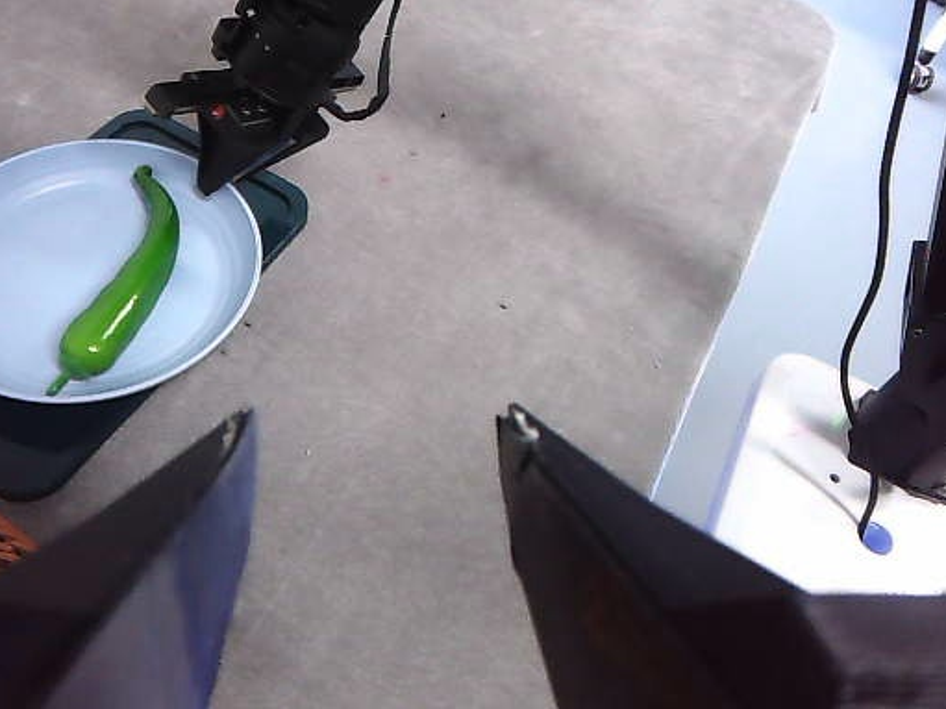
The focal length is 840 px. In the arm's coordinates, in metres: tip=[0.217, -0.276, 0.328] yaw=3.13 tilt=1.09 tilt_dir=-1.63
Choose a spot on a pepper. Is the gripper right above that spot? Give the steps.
Pepper: pixel (121, 295)
Spot straight below the gripper: below the image
Gap right in the image ≈ -0.129 m
Gap up in the image ≈ 0.250 m
Image right, in the arm's axes = (cos(yaw), sin(yaw)) = (cos(3.13), sin(3.13)) = (-1.000, 0.012)
Image up, in the arm's axes = (-sin(yaw), cos(yaw)) = (-0.012, -1.000)
Move = gap right * image right + gap up * image up = -0.129 * (-1.000, 0.012) + 0.250 * (-0.012, -1.000) = (0.126, -0.252) m
Goal = tip + move = (0.217, -0.276) + (0.126, -0.252) = (0.343, -0.528) m
Length of the move = sqrt(0.126^2 + (-0.252)^2) = 0.282 m
Lined up (within 0.02 m)? 0.282 >= 0.02, so no
